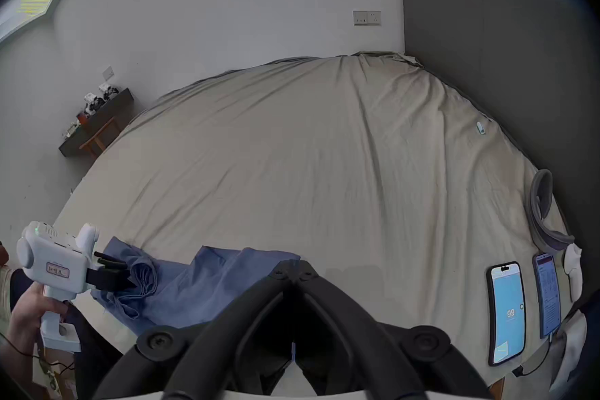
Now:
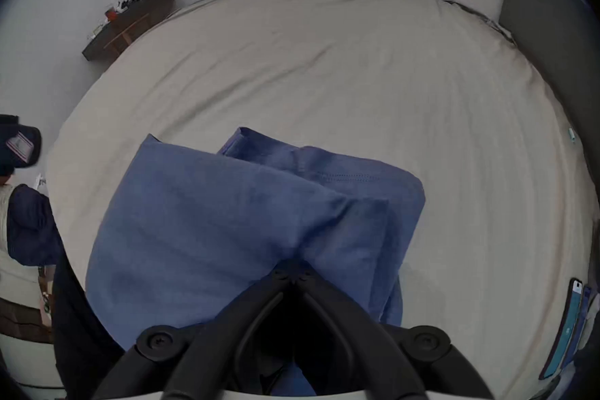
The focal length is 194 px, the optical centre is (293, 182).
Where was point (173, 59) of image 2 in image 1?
[141, 183]
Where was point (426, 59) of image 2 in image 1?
[295, 155]
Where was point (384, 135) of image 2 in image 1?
[249, 230]
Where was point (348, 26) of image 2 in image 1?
[246, 143]
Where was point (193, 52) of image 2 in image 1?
[153, 178]
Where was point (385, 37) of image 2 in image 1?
[269, 145]
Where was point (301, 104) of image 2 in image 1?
[211, 220]
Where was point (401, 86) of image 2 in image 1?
[267, 191]
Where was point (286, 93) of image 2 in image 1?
[204, 214]
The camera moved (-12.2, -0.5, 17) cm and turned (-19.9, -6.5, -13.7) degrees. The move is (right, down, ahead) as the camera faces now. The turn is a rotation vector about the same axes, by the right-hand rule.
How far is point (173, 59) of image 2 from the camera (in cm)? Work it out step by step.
Same point in image 1: (141, 183)
Lens distortion: too large to triangulate
Depth by eye ≈ 31.1 cm
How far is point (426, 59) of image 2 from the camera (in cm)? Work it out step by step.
Same point in image 1: (295, 155)
Lens distortion: too large to triangulate
Depth by eye ≈ 20.9 cm
